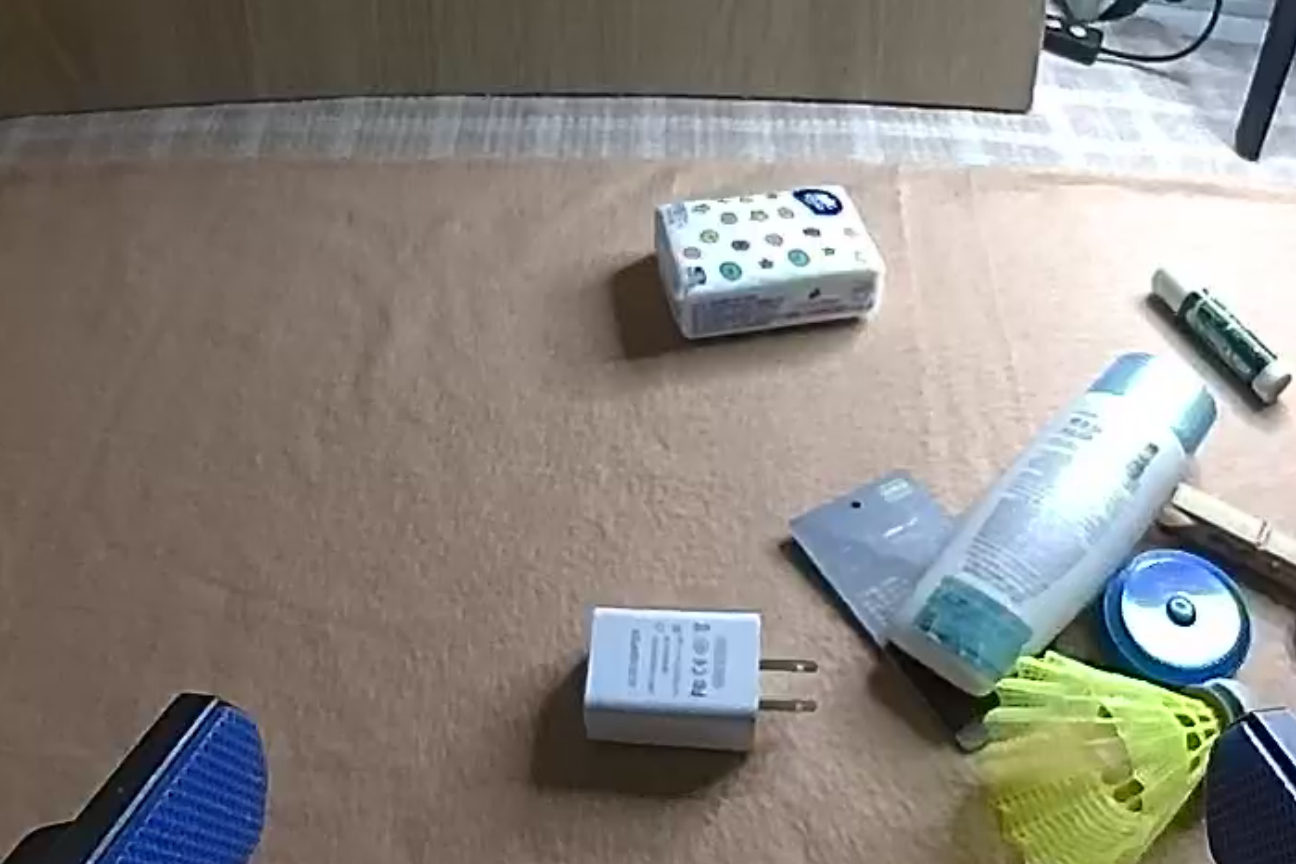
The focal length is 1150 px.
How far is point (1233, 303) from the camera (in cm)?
43.7
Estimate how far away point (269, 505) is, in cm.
35.3
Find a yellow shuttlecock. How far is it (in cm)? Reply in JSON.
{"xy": [1087, 768], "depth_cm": 27.4}
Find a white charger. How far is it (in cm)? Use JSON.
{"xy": [664, 675], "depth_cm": 29.4}
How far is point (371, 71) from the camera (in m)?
0.509
